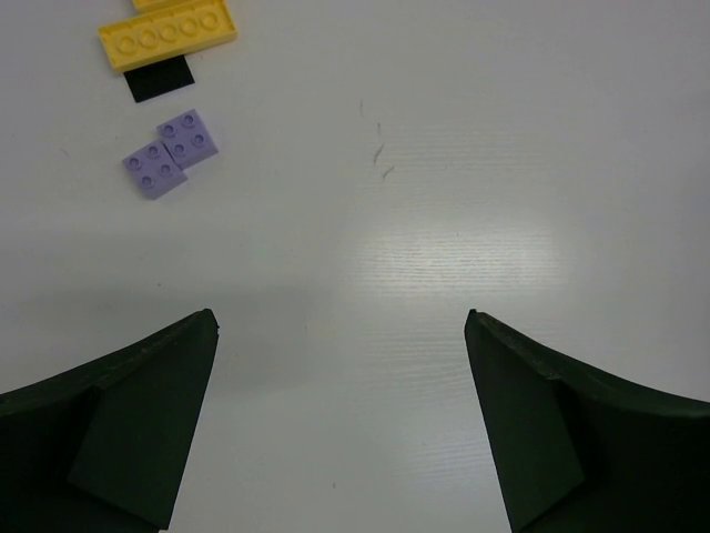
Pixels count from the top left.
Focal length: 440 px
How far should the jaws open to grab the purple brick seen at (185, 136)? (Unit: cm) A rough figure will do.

~3cm

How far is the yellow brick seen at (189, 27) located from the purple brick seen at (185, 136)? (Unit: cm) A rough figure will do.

~9cm

